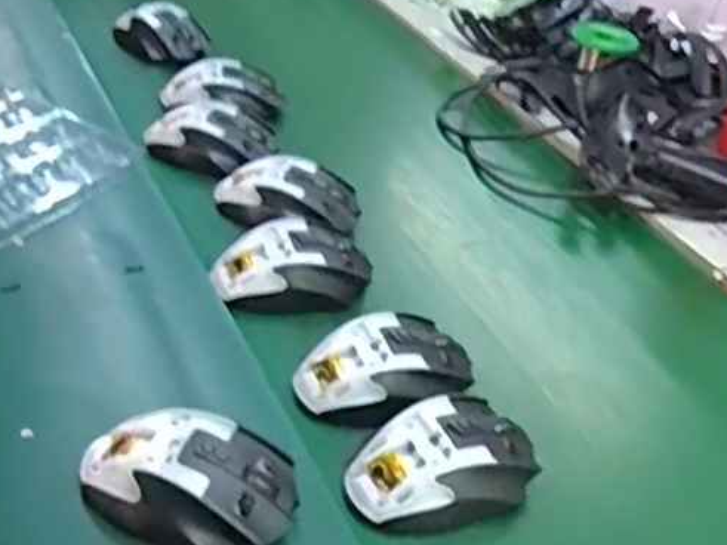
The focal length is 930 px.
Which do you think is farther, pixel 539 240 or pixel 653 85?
pixel 653 85

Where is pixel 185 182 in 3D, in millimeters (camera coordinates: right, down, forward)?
(-161, -81, 830)

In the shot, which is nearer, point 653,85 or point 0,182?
point 0,182

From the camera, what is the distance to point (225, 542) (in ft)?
1.580

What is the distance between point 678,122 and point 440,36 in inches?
12.30

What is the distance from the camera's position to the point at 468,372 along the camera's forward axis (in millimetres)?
622

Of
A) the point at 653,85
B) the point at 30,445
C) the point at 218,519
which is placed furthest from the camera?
the point at 653,85

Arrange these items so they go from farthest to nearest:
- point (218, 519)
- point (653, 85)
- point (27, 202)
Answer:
point (653, 85), point (27, 202), point (218, 519)

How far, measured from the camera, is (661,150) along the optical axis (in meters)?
0.862

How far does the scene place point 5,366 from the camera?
567mm

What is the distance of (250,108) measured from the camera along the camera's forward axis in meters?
0.890

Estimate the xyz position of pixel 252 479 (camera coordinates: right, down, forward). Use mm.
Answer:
(-59, 109, 494)

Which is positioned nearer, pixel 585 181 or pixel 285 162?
pixel 285 162

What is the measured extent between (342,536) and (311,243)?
8.15 inches

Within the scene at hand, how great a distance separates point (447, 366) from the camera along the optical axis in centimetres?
61.0

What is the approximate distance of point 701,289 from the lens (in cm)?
80.9

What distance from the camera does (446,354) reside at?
61.9cm

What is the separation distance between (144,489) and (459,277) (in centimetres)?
32.6

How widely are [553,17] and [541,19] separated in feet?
0.051

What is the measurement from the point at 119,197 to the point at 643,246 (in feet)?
1.479

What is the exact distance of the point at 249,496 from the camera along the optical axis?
19.31 inches

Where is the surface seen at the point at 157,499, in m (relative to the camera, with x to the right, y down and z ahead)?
(-0.107, 0.117, 0.480)

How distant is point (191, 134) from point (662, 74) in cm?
52.5
